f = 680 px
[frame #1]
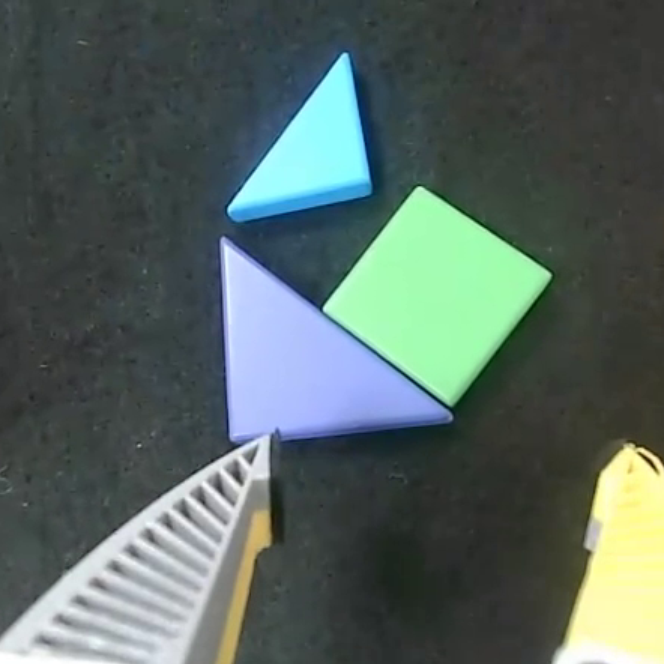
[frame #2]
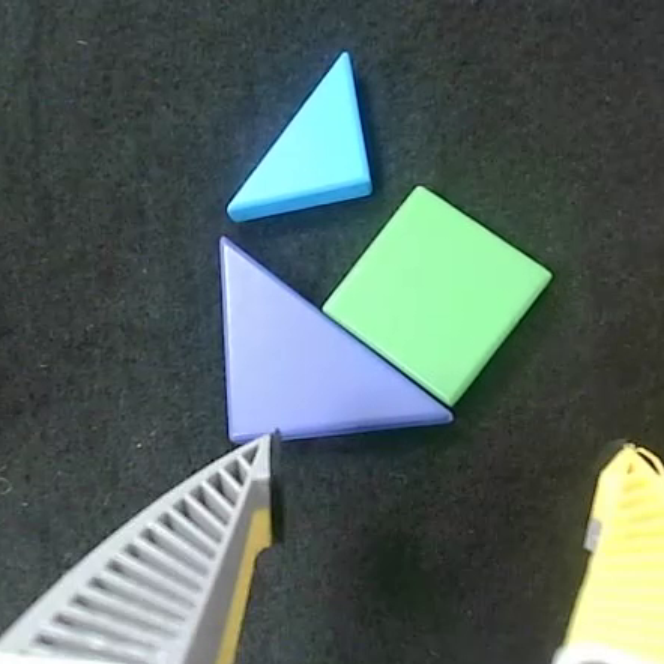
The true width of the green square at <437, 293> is 34 mm.
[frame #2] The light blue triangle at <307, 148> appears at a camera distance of 155 mm.
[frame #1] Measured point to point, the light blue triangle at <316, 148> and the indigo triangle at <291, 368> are 51 mm apart.
